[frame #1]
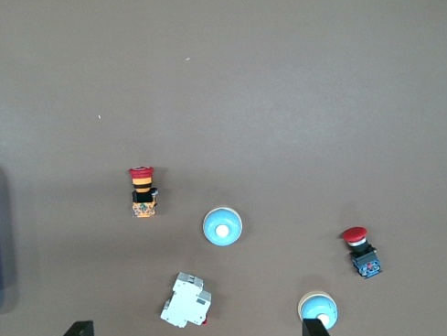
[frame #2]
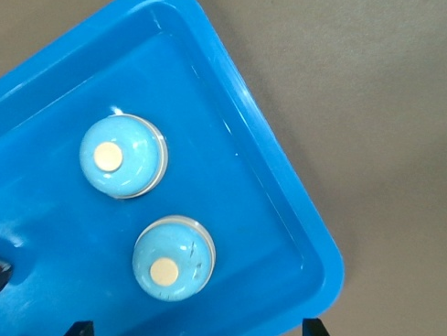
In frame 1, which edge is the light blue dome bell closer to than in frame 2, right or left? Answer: right
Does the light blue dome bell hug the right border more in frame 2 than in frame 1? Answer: no
